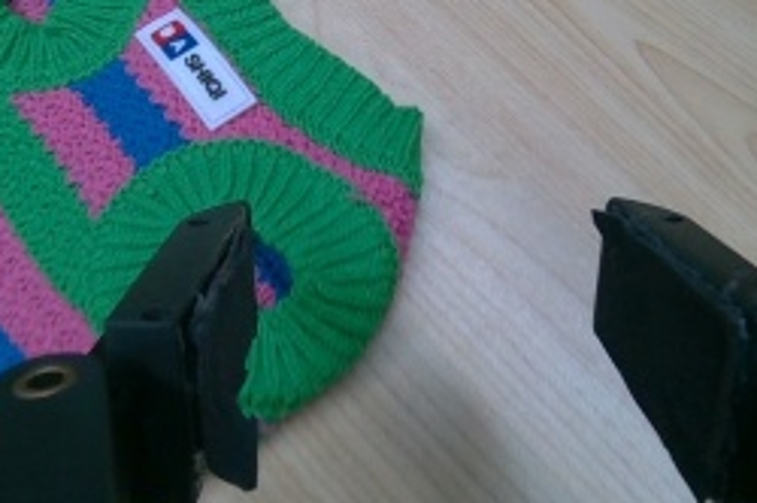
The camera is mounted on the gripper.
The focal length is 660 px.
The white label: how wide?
1.4 cm
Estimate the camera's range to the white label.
17.6 cm
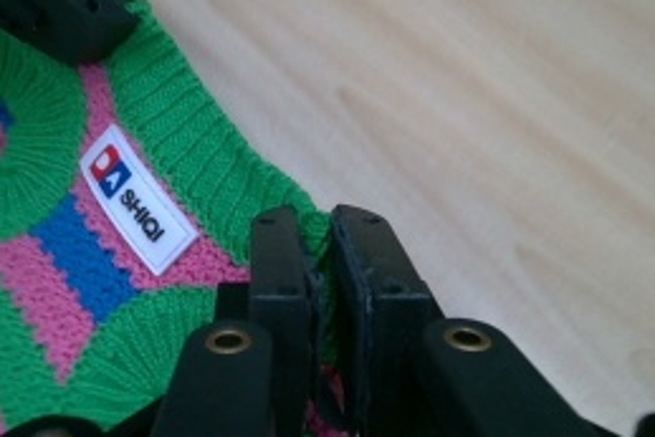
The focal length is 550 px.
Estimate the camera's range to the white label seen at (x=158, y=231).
12.9 cm
